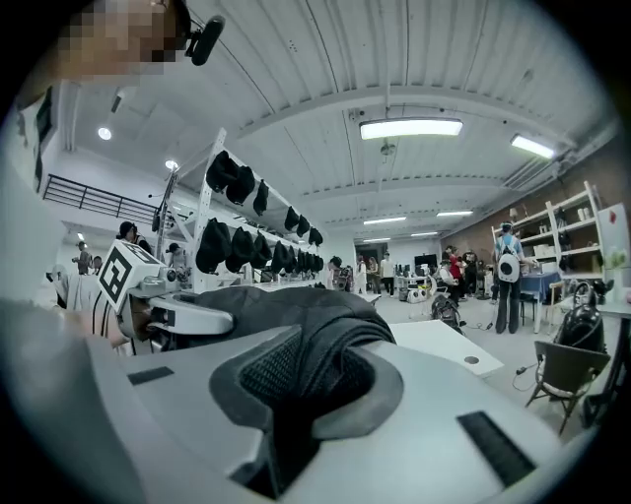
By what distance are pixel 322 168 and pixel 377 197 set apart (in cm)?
168.9

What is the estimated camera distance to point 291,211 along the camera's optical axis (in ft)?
4.74

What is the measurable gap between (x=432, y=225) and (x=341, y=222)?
3233 mm

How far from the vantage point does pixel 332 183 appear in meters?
2.86

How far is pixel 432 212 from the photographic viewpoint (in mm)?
3929

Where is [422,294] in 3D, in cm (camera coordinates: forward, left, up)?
(388.5, -336.2, -127.6)

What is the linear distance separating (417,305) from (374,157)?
3.82 m

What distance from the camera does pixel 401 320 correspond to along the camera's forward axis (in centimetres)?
272.4

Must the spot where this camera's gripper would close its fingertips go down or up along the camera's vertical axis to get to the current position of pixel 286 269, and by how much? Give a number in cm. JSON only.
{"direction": "down", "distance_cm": 9.5}

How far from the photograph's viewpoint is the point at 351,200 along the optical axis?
354.1 centimetres

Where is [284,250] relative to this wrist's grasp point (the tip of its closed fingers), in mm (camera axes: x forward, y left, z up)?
(1081, 227, 77)

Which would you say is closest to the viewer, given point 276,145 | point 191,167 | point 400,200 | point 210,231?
point 210,231

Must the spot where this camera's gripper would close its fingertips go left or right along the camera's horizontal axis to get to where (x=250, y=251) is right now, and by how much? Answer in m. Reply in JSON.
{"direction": "left", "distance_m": 0.330}

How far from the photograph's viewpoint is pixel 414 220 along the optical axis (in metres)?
4.28

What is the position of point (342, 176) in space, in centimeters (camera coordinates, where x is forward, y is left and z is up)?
(263.2, -56.3, 147.7)

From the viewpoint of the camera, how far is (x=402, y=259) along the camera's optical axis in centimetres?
499.5

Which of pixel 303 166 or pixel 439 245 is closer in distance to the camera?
pixel 303 166

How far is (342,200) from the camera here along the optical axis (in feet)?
11.55

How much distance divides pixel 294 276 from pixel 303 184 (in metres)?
1.89

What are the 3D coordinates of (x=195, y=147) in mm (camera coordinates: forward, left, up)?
(1505, 1671, 1517)

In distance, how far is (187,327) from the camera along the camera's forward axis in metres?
0.12

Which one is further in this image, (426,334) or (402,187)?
(402,187)

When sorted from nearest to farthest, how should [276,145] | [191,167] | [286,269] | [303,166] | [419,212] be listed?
1. [191,167]
2. [286,269]
3. [276,145]
4. [303,166]
5. [419,212]

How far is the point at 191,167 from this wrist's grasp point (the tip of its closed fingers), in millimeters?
1243

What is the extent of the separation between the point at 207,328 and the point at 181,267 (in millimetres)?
3294

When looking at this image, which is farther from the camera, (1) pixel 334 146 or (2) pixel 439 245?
(2) pixel 439 245

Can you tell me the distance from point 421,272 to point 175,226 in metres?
6.24
